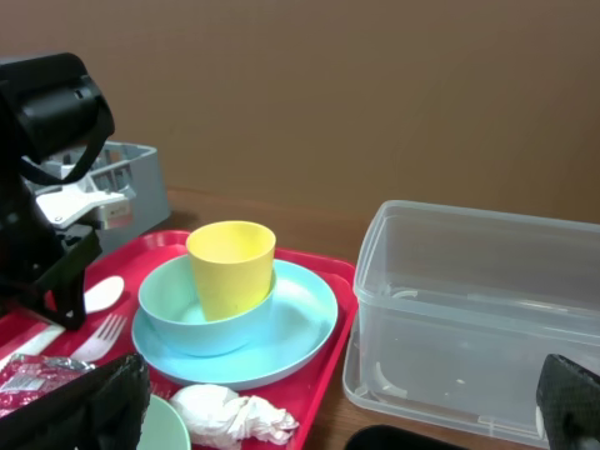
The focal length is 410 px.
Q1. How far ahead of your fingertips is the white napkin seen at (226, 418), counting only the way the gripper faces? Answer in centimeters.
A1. 11.5 centimeters

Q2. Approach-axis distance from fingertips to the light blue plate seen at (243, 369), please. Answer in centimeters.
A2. 18.2 centimeters

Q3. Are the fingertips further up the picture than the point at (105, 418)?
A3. yes

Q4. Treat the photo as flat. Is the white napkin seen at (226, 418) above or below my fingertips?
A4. below

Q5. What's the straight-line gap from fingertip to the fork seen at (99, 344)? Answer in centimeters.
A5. 33.5 centimeters

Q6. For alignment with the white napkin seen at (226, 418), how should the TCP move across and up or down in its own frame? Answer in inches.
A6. left: 3.0 inches, then down: 6.1 inches

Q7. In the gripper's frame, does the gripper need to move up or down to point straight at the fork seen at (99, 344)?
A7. down

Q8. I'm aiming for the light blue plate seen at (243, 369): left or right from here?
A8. left

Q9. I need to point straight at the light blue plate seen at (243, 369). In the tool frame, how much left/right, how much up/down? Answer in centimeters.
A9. left: 8.4 centimeters, then down: 17.7 centimeters

